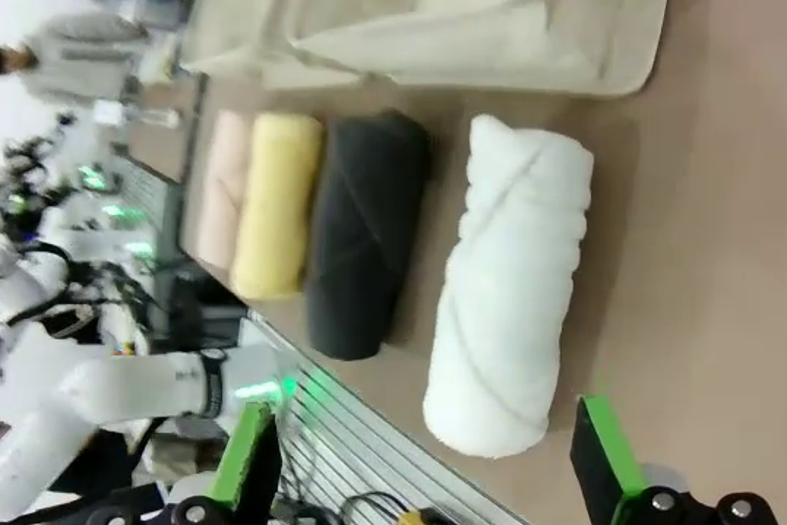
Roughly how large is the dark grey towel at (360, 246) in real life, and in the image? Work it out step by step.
Physical span: about 21.2 cm
Opposite edges: (340, 359), (385, 111)
Span in the image = sqrt((385 - 340)^2 + (359 - 111)^2) = 252 px
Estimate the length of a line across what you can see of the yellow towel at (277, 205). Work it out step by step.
Physical span: about 20.9 cm
Opposite edges: (263, 298), (291, 114)
Span in the image = sqrt((291 - 263)^2 + (298 - 114)^2) = 186 px
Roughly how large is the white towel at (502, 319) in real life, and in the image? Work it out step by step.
Physical span: about 20.3 cm
Opposite edges: (477, 456), (537, 131)
Span in the image = sqrt((537 - 477)^2 + (456 - 131)^2) = 330 px
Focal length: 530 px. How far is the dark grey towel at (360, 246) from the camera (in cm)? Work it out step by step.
Depth = focal length * physical span / span in the image = 530 * 21.2 / 252 = 44.6 cm
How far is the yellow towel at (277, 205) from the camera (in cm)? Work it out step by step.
Depth = focal length * physical span / span in the image = 530 * 20.9 / 186 = 59.6 cm
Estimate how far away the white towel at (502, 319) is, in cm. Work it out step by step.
Depth = focal length * physical span / span in the image = 530 * 20.3 / 330 = 32.6 cm
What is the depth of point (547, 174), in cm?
29.4
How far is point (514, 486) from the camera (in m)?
0.387
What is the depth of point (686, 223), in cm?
29.6
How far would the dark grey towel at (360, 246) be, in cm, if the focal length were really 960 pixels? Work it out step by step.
Depth = focal length * physical span / span in the image = 960 * 21.2 / 252 = 80.8 cm
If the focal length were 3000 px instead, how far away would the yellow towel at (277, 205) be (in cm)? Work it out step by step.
Depth = focal length * physical span / span in the image = 3000 * 20.9 / 186 = 337.1 cm
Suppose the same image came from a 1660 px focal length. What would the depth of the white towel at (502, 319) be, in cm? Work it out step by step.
Depth = focal length * physical span / span in the image = 1660 * 20.3 / 330 = 102.1 cm
